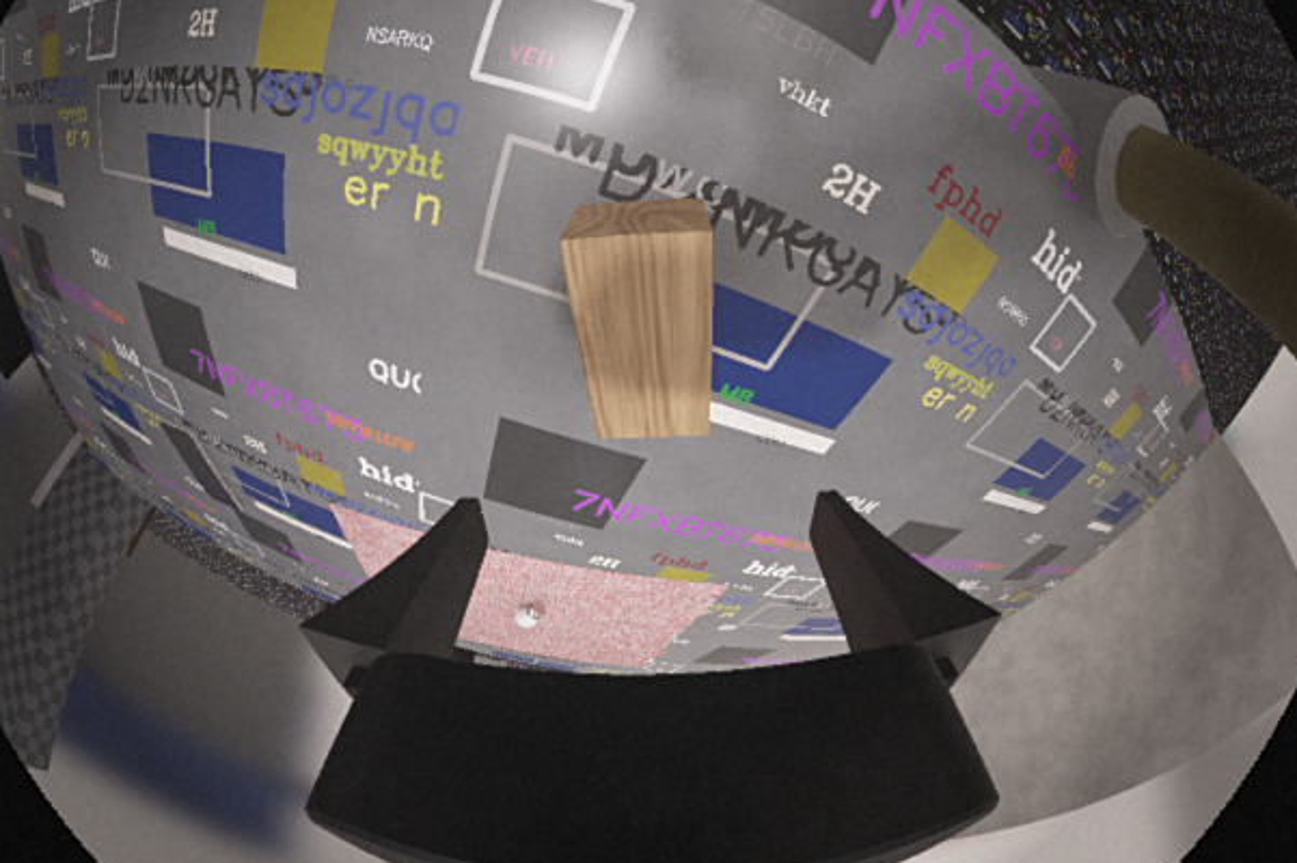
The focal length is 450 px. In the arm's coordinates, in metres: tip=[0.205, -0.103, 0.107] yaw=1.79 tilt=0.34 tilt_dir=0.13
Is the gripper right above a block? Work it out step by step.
Block: at (644, 313)
Going straight down, the gripper lands at: (651, 353)
Error right in the image ≈ -0.003 m
Error up in the image ≈ 0.019 m
Image right, in the arm's axes = (cos(yaw), sin(yaw)) = (cos(1.79), sin(1.79)) = (-0.217, 0.976)
Image up, in the arm's axes = (-sin(yaw), cos(yaw)) = (-0.976, -0.217)
Move = error right · image right + error up · image up = -0.003 · (-0.217, 0.976) + 0.019 · (-0.976, -0.217) = (-0.018, -0.007) m
Target = tip + move = (0.205, -0.103) + (-0.018, -0.007) = (0.187, -0.110) m
Length of the move = √((-0.018)² + (-0.007)²) = 0.019 m
Lined up (within 0.02 m)? 0.019 < 0.02, so yes
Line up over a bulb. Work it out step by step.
Bulb: at (529, 613)
Going straight down, the gripper lands at: (651, 353)
Error right in the image ≈ -0.140 m
Error up in the image ≈ -0.380 m
Image right, in the arm's axes = (cos(yaw), sin(yaw)) = (cos(1.79), sin(1.79)) = (-0.217, 0.976)
Image up, in the arm's axes = (-sin(yaw), cos(yaw)) = (-0.976, -0.217)
Move = error right · image right + error up · image up = -0.140 · (-0.217, 0.976) + (-0.380) · (-0.976, -0.217) = (0.401, -0.054) m
Target = tip + move = (0.205, -0.103) + (0.401, -0.054) = (0.606, -0.157) m
Length of the move = √(0.401² + (-0.054)²) = 0.405 m
Lined up before moving (within 0.02 m)? 0.405 ≥ 0.02, so no
